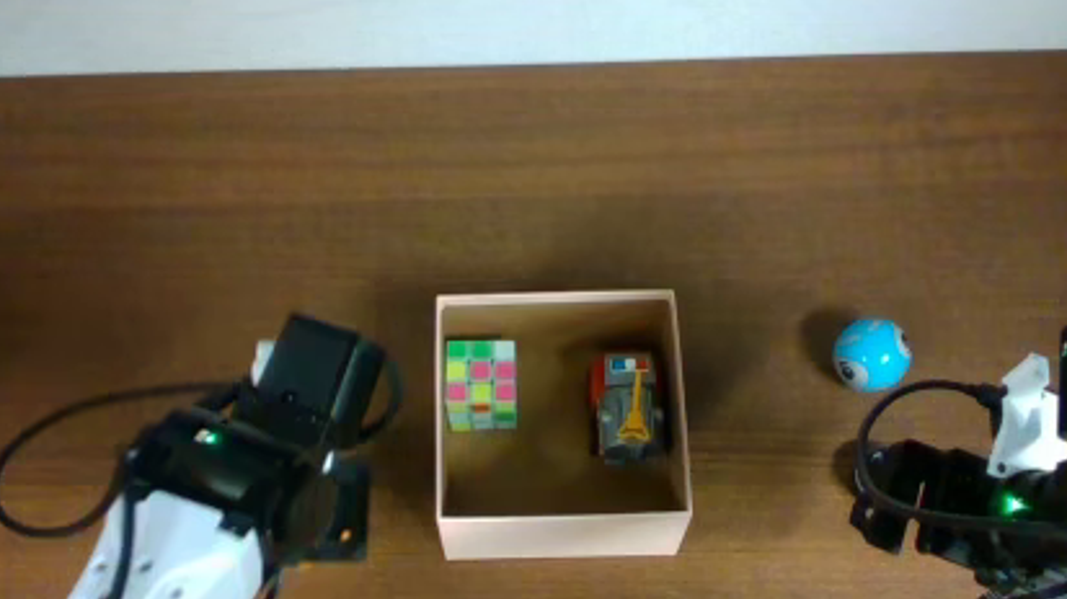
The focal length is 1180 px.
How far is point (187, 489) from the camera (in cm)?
52.5
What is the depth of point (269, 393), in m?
0.607
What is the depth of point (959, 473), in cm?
68.5
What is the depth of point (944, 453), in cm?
69.2
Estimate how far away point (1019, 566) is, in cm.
66.1
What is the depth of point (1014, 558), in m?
0.657
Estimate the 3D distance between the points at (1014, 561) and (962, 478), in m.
0.055
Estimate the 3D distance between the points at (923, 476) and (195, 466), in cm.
42.2
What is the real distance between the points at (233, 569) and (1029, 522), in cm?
42.0
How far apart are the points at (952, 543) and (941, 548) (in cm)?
0.8
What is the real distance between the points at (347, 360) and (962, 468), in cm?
35.9
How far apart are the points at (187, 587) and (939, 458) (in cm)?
43.8
